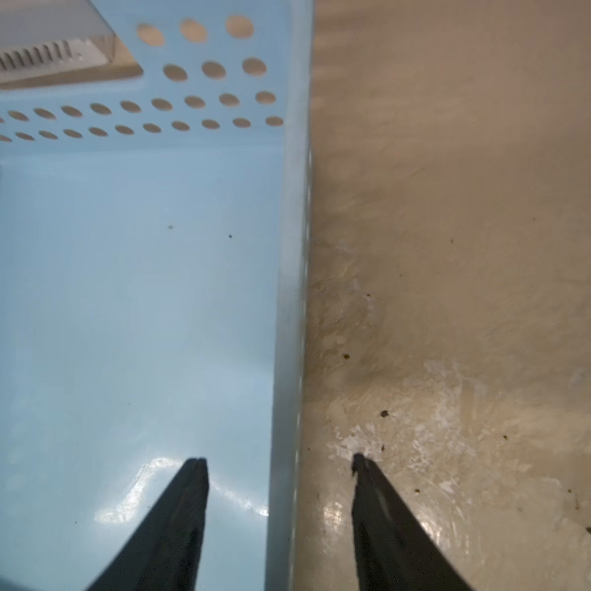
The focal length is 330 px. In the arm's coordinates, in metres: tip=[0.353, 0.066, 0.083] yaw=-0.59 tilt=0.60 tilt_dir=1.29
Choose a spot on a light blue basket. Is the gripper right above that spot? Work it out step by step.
Light blue basket: pixel (59, 294)
Going straight down, the gripper lands at: (280, 482)
Offset right in the image ≈ -0.147 m
Offset up in the image ≈ 0.059 m
Image right, in the arm's axes = (cos(yaw), sin(yaw)) = (cos(-0.59), sin(-0.59)) = (0.831, -0.556)
Image up, in the arm's axes = (-sin(yaw), cos(yaw)) = (0.556, 0.831)
Move = offset right × image right + offset up × image up = -0.147 × (0.831, -0.556) + 0.059 × (0.556, 0.831) = (-0.089, 0.131) m
Goal = tip + move = (0.353, 0.066) + (-0.089, 0.131) = (0.264, 0.197) m
Length of the move = √((-0.089)² + 0.131²) = 0.158 m
Lined up (within 0.02 m)? 0.158 ≥ 0.02, so no
